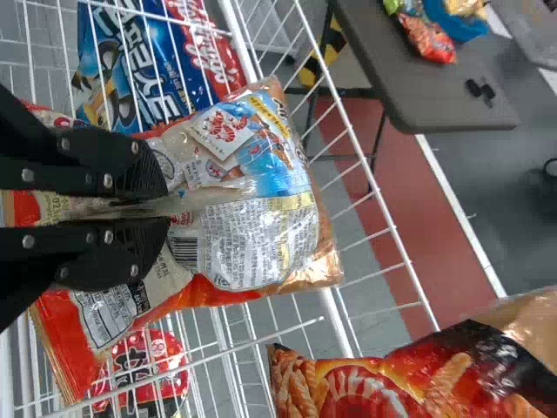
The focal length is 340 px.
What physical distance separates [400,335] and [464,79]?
3.527 ft

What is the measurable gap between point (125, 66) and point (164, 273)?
11.14 inches

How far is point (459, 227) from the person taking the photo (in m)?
2.15

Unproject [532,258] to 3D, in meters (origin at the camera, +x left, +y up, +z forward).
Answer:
(-1.793, -0.369, 2.438)

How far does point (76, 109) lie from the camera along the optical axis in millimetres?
439

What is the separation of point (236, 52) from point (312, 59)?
5.280ft

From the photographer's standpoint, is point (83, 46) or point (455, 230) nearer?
point (83, 46)

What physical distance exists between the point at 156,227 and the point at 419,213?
2055 millimetres

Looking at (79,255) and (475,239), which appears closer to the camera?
(79,255)

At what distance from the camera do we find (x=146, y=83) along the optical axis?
1.209 ft

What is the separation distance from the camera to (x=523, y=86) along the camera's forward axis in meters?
3.96

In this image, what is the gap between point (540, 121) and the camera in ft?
12.23

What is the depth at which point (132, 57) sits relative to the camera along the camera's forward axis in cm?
37.3

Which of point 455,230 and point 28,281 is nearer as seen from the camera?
point 28,281

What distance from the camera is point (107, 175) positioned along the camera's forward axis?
12.9cm

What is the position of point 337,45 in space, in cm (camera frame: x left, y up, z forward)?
(-28.3, 83.3, 175.9)

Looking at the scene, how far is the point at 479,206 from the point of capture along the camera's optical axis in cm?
237.9

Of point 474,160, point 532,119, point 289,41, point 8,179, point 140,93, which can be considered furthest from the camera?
point 532,119

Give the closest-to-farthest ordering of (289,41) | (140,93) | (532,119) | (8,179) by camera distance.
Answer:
1. (8,179)
2. (140,93)
3. (289,41)
4. (532,119)

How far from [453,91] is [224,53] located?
0.94m

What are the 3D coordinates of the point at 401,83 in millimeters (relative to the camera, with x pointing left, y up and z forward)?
(-323, 336, 925)

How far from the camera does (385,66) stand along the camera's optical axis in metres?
0.92

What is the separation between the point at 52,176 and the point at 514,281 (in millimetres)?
2685
